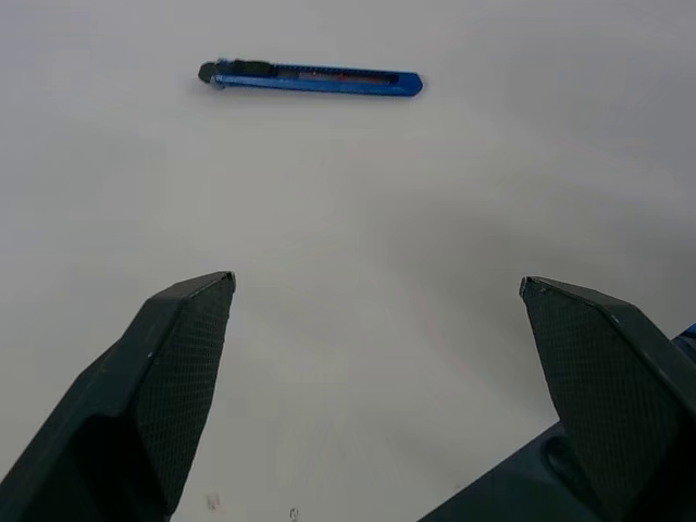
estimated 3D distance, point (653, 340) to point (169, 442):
7.8 centimetres.
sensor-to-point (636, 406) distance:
6.4 centimetres.
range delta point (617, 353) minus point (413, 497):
-7.2 centimetres.
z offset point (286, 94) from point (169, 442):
18.5 centimetres.
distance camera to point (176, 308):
7.2 centimetres.
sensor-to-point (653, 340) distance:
6.6 centimetres.
